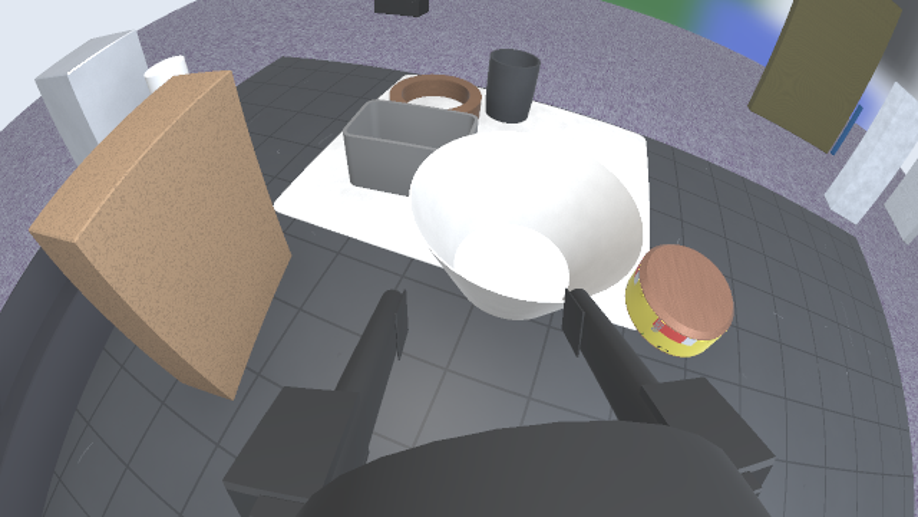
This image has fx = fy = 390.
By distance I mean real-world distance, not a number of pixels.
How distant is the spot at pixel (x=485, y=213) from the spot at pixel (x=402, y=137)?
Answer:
12 cm.
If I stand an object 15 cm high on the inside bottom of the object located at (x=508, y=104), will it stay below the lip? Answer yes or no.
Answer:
No.
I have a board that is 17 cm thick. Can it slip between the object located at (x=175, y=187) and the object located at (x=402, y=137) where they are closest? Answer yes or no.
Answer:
No.
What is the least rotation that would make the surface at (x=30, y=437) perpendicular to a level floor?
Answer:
0°.
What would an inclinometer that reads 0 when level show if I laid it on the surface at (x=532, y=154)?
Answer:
67°.
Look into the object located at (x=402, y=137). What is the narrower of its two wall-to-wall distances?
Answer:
6 cm.
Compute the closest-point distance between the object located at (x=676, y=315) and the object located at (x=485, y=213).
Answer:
3 cm.
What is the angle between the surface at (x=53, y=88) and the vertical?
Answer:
0°.
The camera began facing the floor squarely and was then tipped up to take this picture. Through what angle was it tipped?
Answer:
39°.
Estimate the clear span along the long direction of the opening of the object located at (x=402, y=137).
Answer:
10 cm.
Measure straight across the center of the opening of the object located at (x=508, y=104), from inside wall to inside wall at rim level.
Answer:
5 cm.
